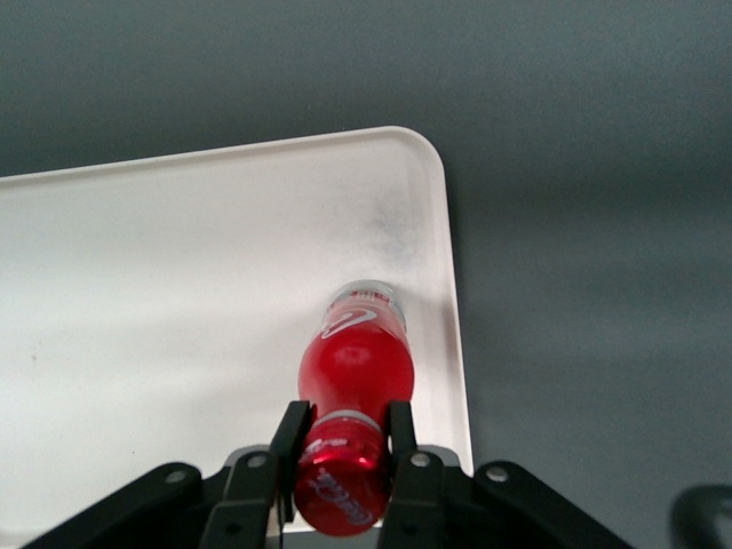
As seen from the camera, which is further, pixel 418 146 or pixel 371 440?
pixel 418 146

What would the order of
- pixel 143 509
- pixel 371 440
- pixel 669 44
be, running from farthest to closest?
1. pixel 669 44
2. pixel 371 440
3. pixel 143 509

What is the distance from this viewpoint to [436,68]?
28.7cm

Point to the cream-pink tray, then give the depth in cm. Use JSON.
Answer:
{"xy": [173, 286], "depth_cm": 30.6}

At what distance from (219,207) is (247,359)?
107mm

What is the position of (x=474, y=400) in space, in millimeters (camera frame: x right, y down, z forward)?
(70, 86, 300)

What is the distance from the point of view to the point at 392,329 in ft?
0.605

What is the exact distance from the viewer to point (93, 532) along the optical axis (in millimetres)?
86

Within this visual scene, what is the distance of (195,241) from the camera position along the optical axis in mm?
303

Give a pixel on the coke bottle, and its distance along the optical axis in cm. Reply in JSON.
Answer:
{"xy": [351, 378], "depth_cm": 14.9}

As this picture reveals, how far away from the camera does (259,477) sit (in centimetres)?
10.5

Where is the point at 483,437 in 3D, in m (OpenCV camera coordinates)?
(0.077, 0.112, 0.301)

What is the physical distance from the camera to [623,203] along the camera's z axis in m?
0.285

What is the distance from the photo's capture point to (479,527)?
9.5 centimetres

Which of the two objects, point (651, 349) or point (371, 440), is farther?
point (651, 349)

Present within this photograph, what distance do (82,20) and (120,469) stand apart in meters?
0.317

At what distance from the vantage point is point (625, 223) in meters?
0.286

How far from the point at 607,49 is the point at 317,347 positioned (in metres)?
0.268

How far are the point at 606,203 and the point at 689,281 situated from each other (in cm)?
7.5
